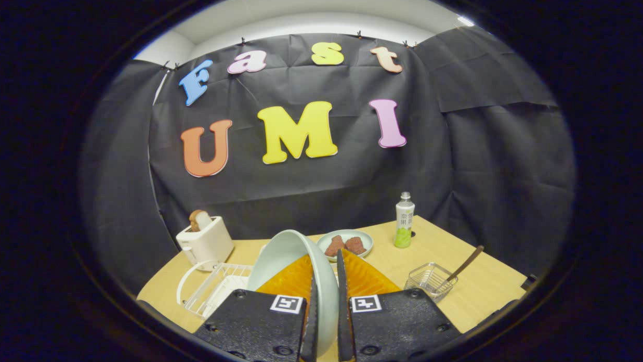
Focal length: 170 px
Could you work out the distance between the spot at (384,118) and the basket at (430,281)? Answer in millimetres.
819
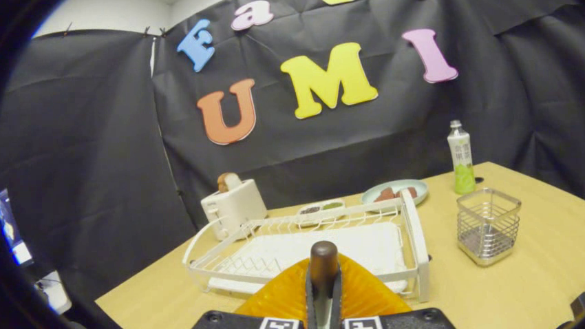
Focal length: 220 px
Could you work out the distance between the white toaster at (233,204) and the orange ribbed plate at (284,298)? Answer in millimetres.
560
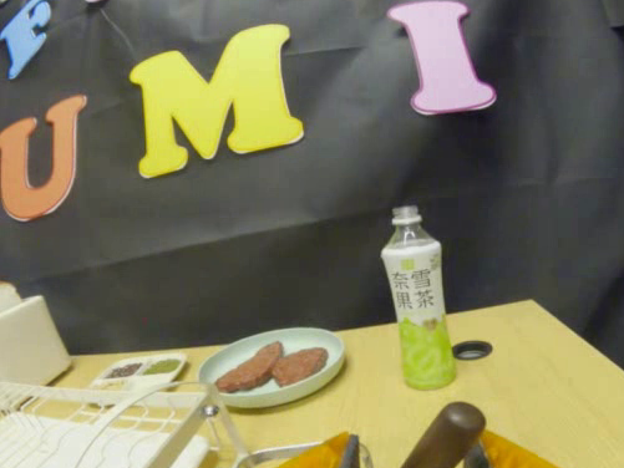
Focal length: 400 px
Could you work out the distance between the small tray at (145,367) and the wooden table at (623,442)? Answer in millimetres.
647
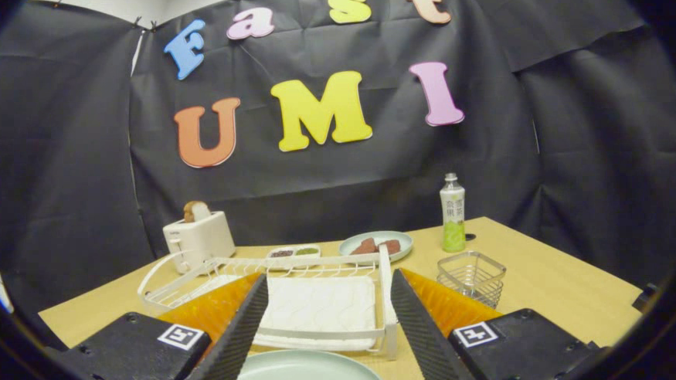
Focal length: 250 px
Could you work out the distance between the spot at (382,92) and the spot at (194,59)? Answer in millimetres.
863
